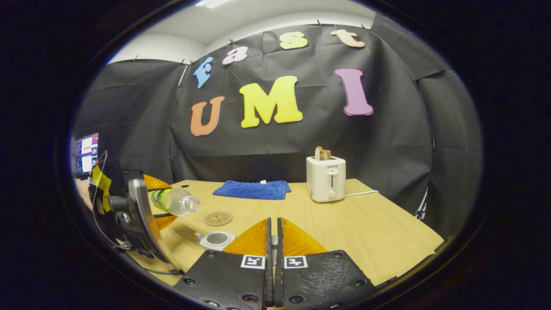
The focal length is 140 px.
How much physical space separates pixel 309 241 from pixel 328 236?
23.4 centimetres

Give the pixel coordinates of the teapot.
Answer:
(216,238)

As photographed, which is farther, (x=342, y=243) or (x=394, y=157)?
(x=394, y=157)

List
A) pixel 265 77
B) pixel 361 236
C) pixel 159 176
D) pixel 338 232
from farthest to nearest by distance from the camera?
pixel 159 176 > pixel 265 77 > pixel 338 232 > pixel 361 236

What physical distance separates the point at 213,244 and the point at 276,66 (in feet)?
3.313

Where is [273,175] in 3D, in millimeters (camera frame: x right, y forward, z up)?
(4, 796, -45)

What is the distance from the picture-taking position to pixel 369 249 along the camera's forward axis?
0.189 m

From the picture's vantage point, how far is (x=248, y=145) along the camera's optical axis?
0.802 m

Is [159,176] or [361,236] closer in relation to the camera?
[361,236]

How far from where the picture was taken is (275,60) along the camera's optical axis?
66.9 centimetres

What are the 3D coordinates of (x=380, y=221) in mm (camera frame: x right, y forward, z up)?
(294, 279, -163)

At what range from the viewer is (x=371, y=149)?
1.930ft

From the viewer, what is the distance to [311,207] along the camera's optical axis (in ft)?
1.493

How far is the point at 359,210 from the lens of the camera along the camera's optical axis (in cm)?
36.8

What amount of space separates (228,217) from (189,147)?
838mm

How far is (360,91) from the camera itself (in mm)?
508

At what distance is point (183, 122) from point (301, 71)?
3.307 ft

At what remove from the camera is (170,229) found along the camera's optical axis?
0.299 metres
